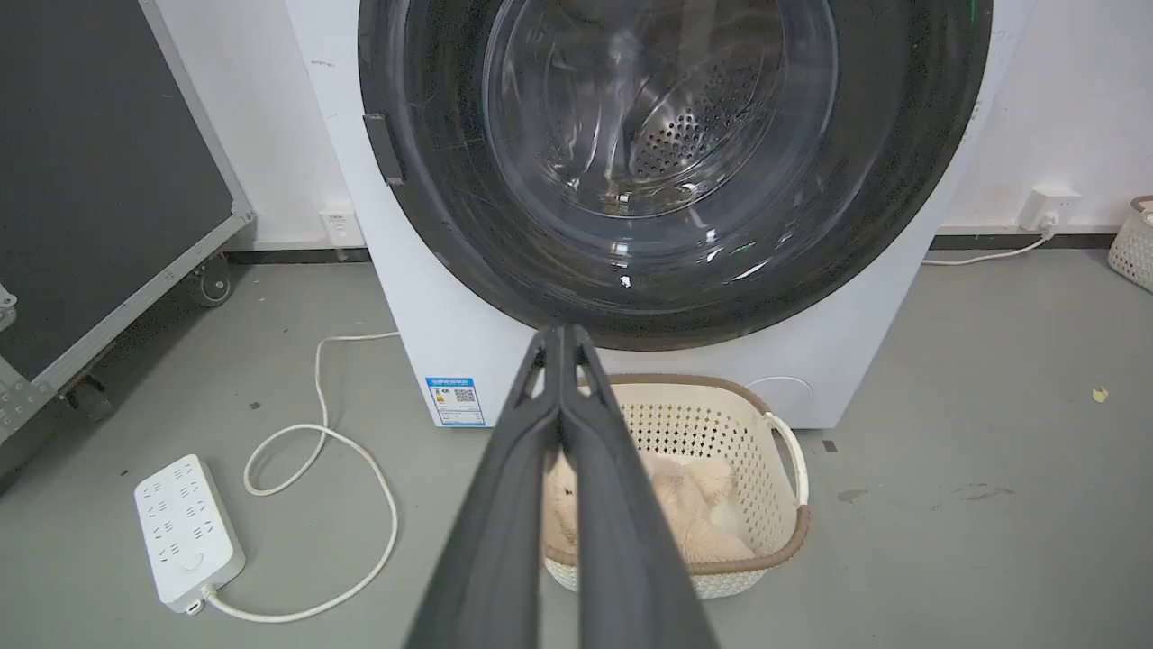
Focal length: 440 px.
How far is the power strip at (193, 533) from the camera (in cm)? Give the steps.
Physical size ≈ 10.9 cm
Edge pixels: (148, 552), (228, 519)
Apparent size = sqrt((228 - 148)^2 + (552 - 519)^2) = 87 px
Depth = focal length * physical size / apparent size = 440 * 10.9 / 87 = 55.1 cm
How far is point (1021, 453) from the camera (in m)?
0.623
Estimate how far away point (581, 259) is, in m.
0.477
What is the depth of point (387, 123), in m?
0.373
